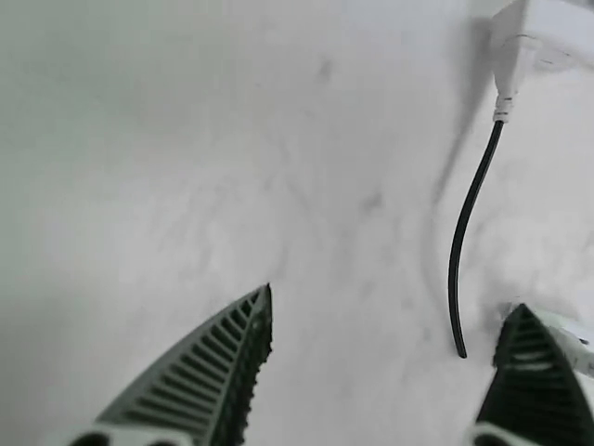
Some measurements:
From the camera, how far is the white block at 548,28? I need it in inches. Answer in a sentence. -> From the viewpoint of this photo, the white block at 548,28 is 7.7 in away.
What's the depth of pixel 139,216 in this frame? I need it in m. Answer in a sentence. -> Measured from the camera, pixel 139,216 is 0.212 m away.
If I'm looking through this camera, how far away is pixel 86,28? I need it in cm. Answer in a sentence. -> The distance between the lens and pixel 86,28 is 20.9 cm.
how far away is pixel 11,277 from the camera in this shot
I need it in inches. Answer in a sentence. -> The camera is separated from pixel 11,277 by 8.2 in.
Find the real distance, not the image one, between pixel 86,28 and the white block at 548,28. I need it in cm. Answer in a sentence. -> Taking depth into account, pixel 86,28 and the white block at 548,28 are 22.3 cm apart.
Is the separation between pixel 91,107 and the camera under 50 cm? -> Yes.
